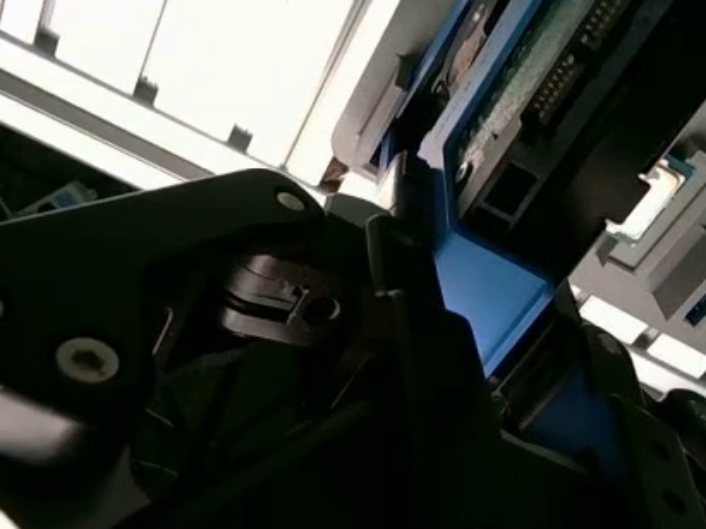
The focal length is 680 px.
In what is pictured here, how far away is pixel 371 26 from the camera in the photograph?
0.248 metres

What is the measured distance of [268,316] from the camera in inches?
4.22

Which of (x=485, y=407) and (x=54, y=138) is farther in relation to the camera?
(x=54, y=138)

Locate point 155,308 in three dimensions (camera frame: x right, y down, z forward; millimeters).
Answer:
(-25, 6, 88)

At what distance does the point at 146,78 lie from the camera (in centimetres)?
26.9

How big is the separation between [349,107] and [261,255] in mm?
166

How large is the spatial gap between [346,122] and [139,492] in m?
0.207

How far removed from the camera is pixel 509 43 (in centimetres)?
14.4

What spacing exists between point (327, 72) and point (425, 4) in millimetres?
45

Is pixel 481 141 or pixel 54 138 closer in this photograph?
pixel 481 141

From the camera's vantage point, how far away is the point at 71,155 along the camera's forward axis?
0.286 m

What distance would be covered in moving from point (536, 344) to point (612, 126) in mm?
45

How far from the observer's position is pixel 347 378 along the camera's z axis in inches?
3.93

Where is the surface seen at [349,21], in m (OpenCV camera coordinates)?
(-0.001, -0.088, 0.249)

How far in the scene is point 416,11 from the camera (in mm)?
240

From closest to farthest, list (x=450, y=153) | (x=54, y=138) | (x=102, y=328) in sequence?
1. (x=102, y=328)
2. (x=450, y=153)
3. (x=54, y=138)

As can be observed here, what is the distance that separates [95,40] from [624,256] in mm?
220

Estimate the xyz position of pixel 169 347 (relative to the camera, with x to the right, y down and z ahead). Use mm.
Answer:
(-26, 12, 98)

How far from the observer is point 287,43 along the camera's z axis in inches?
10.07

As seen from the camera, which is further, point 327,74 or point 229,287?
point 327,74

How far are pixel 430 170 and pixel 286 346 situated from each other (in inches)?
2.39

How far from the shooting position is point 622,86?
104 mm

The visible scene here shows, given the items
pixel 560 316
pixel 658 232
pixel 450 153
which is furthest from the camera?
pixel 658 232
